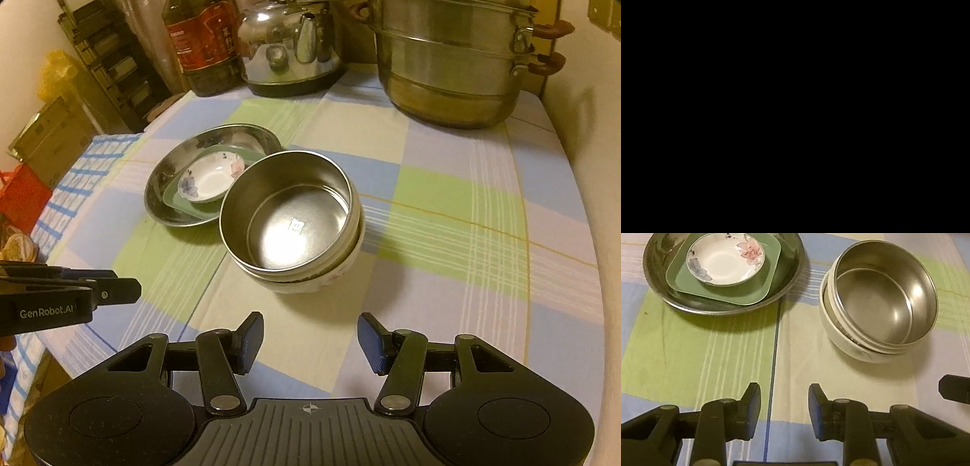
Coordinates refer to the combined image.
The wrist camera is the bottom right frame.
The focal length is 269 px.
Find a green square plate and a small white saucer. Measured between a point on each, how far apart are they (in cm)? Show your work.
Green square plate: pixel (764, 276), depth ≈ 35.2 cm
Small white saucer: pixel (724, 265), depth ≈ 35.5 cm
Offset across the image ≈ 5.8 cm
Depth offset = 35.5 - 35.2 = 0.3 cm
Distance = √(offset across the image² + depth offset²) = √(5.8² + 0.3²) = 5.8 cm
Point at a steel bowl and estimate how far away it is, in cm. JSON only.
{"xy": [886, 304], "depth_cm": 29.0}
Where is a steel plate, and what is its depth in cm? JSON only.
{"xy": [666, 247], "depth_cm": 34.0}
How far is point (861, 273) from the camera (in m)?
0.291
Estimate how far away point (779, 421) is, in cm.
26.1
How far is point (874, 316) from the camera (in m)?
0.285
